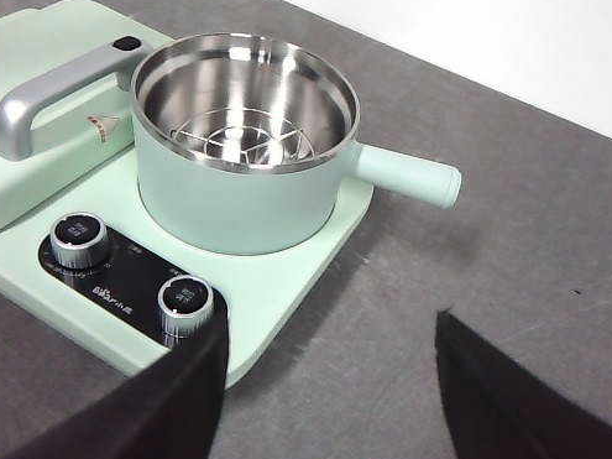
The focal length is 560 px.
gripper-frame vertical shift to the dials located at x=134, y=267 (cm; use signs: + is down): 10.2
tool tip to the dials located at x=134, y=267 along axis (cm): 22.1
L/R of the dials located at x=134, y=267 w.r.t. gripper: left
